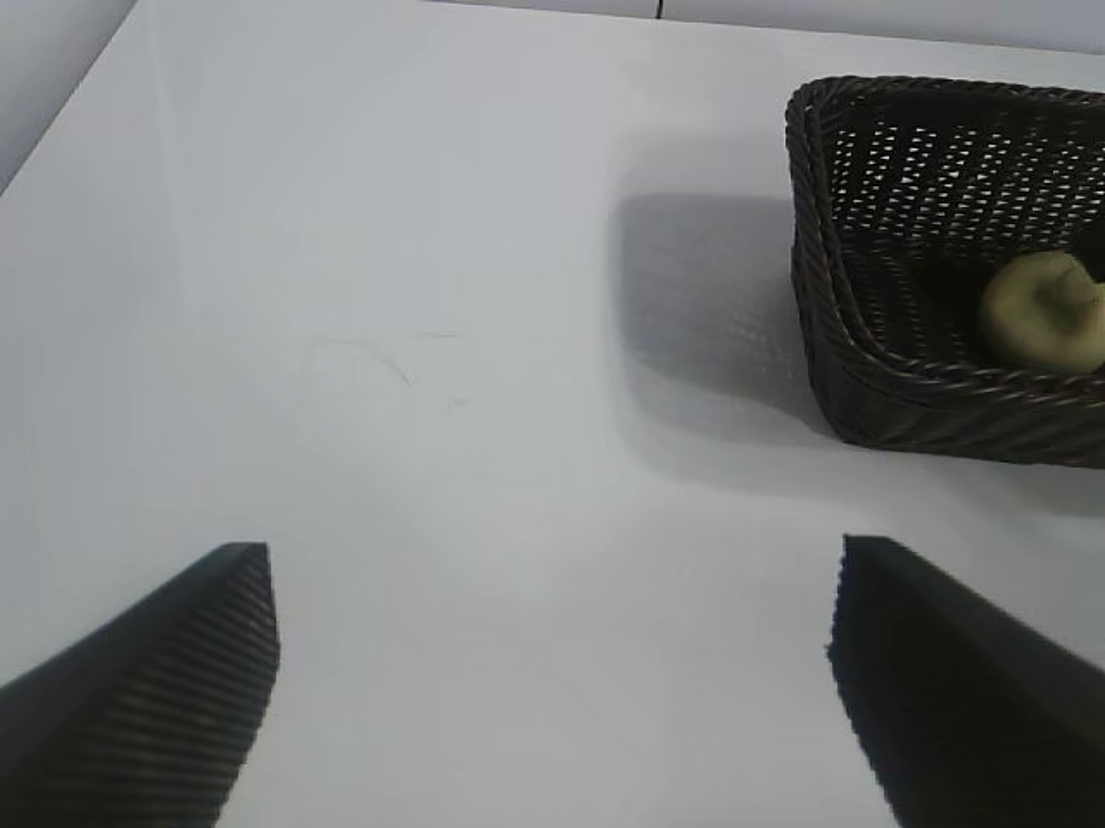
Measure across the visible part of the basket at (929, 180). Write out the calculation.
Real span ≈ 19.0 cm
Edges: (945, 80), (945, 452)
Span in the image = 452 - 80 = 372 px
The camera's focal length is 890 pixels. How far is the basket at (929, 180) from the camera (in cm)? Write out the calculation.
Distance = focal length * real span / span in the image = 890 * 19.0 / 372 = 45.5 cm
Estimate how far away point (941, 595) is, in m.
0.10
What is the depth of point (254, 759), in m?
0.32
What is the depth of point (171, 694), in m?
0.09
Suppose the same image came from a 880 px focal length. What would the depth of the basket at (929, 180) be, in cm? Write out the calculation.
Distance = focal length * real span / span in the image = 880 * 19.0 / 372 = 44.9 cm
